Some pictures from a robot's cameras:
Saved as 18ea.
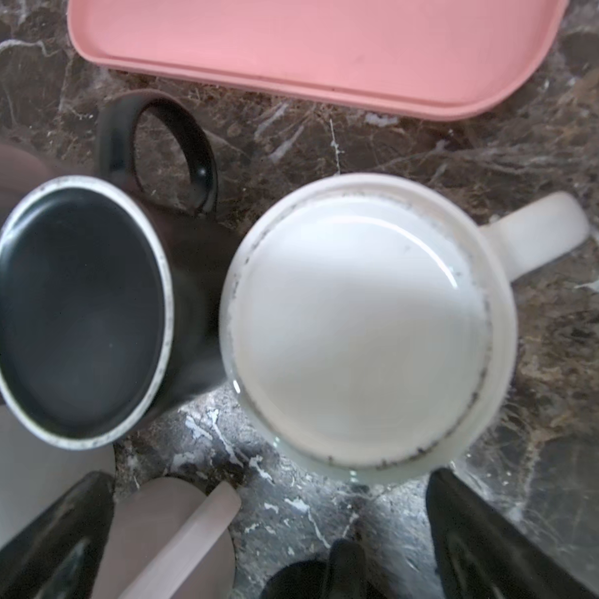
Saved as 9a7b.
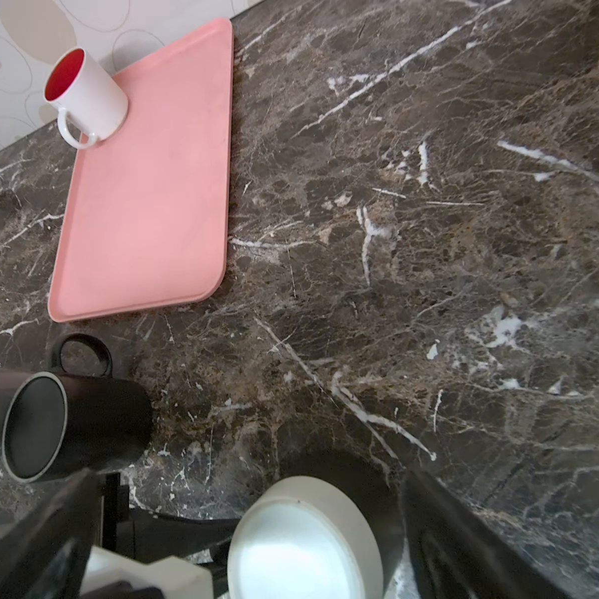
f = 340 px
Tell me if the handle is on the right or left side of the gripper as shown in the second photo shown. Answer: left
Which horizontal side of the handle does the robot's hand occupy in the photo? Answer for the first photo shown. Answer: right
